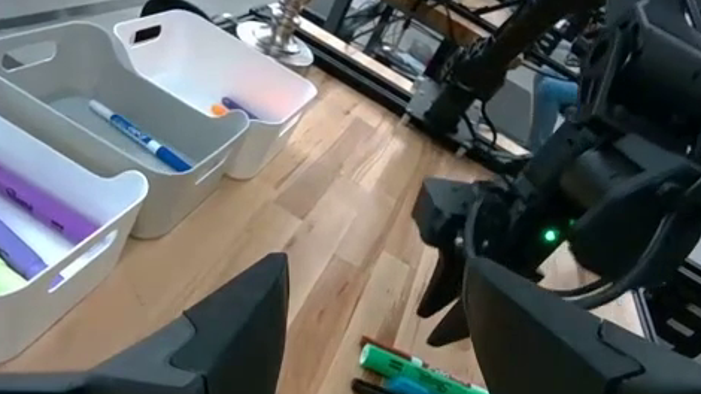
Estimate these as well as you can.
Question: Is the point at 355,94 or the point at 603,254 the nearer one?
Answer: point at 603,254

Question: Estimate how far from the lens the point at 79,191 is. In cm, please.
Answer: 35

Question: Depth estimate for the point at 686,106, please. In cm, please.
Answer: 30

Question: Of the point at 479,351 and the point at 403,327, which sits deeper in the scene?
Answer: point at 403,327

Question: The point at 149,342 and the point at 79,191: distance in cm?
Answer: 34

Question: What is the depth value of the point at 149,342 in cm?
Answer: 6

